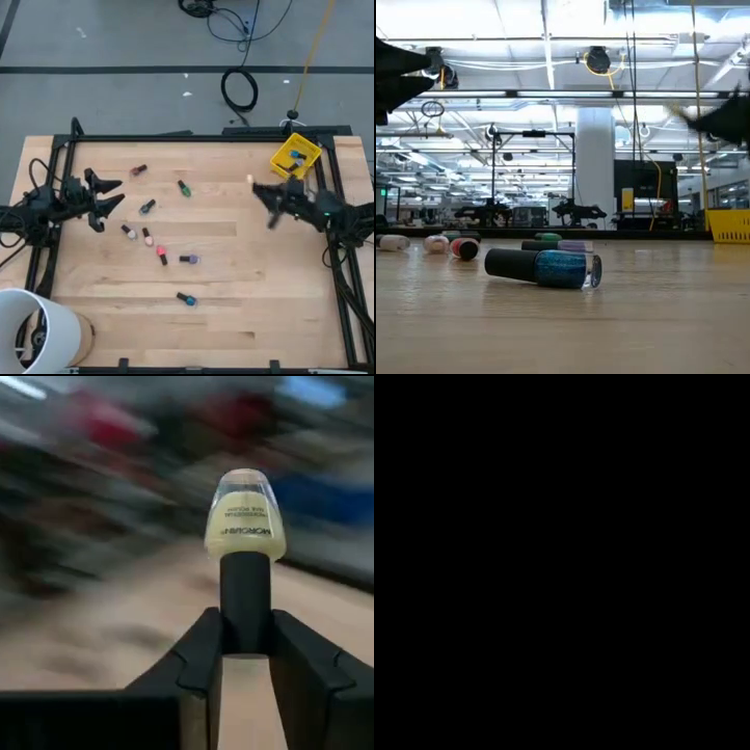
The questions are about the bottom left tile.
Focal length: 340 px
(1) What's the length of the vector from point <262, 629> to the pale nail polish bottle at <244, 513>?
Solution: ~3.8 cm
(2) What's the length of the vector from point <239, 734> to point <240, 510>?
Solution: ~22.0 cm
(3) What's the length of the vector from point <241, 728> to point <240, 587>?
Solution: ~21.3 cm
(4) What's the length of the vector from point <284, 651> to point <343, 666>?
Solution: ~1.8 cm
